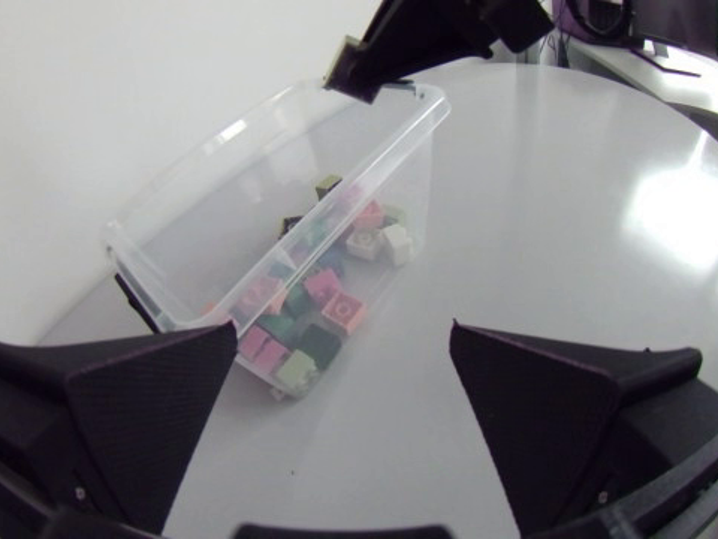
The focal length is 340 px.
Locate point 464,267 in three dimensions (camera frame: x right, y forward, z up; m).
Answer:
(0.115, 0.358, 0.001)

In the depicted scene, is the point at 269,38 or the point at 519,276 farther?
the point at 269,38

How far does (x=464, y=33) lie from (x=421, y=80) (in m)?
0.71

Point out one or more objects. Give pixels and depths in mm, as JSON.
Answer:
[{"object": "container", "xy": [184, 202], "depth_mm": 277}]

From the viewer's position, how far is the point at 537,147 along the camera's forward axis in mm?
474

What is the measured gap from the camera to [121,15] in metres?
0.29

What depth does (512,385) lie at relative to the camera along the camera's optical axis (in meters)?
0.07

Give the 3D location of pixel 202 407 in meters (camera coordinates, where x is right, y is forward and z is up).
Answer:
(-0.041, 0.079, -0.038)

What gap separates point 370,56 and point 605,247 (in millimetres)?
356

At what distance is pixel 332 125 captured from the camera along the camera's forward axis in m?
0.36

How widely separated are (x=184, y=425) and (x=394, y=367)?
0.25 meters

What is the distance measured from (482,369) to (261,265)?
11.5 centimetres

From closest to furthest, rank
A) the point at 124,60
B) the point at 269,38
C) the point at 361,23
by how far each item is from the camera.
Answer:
the point at 124,60, the point at 269,38, the point at 361,23

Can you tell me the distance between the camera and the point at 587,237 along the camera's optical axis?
1.136 feet

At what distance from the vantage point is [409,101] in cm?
28.4

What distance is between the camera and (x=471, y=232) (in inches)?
15.23

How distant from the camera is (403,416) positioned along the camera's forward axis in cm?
27.0

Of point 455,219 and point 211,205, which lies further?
point 455,219
